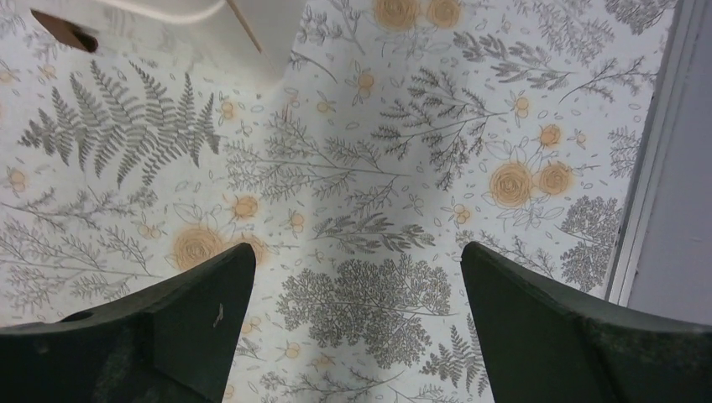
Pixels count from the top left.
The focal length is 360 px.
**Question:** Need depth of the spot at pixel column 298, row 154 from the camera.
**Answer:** 12.1 in

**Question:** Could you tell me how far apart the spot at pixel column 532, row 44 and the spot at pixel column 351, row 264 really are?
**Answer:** 9.8 in

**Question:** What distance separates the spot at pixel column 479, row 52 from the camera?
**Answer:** 12.2 in

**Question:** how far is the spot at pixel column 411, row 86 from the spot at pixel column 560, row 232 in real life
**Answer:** 7.5 in

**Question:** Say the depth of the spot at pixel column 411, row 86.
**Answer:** 12.1 in

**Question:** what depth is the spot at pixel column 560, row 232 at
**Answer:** 13.1 in

